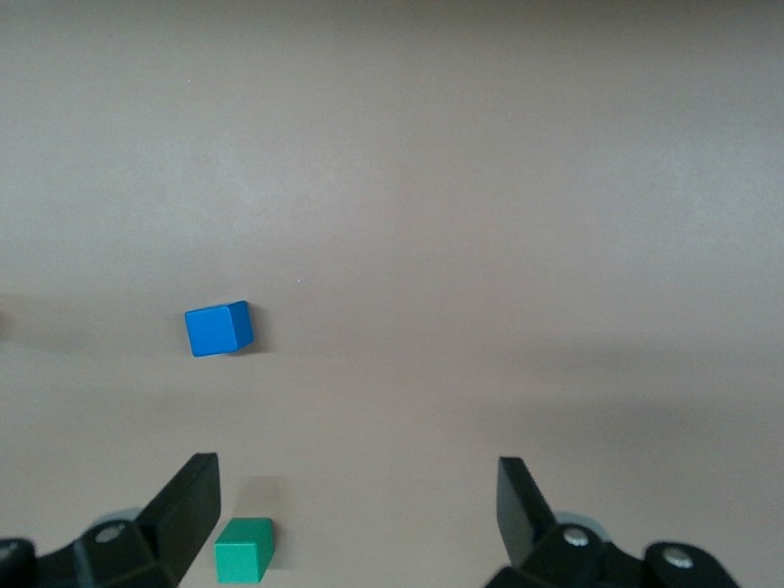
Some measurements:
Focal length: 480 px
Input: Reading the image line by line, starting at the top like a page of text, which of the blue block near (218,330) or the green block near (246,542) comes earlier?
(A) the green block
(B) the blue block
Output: B
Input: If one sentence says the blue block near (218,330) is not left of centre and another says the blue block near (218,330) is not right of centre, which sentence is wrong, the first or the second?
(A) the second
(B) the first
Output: B
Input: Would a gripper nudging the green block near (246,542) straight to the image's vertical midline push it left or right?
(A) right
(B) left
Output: A
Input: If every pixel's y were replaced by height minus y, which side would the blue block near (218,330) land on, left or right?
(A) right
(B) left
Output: B
